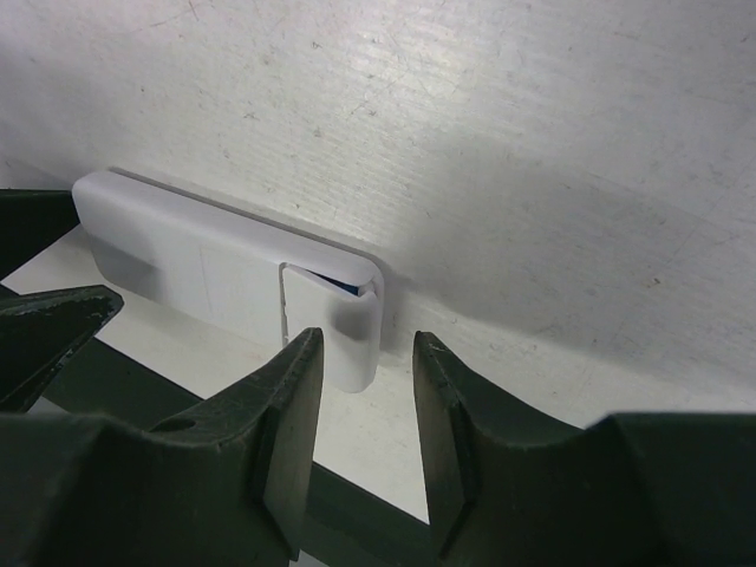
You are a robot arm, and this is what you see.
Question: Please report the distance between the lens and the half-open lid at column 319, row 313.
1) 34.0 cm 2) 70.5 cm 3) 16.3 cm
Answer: 3

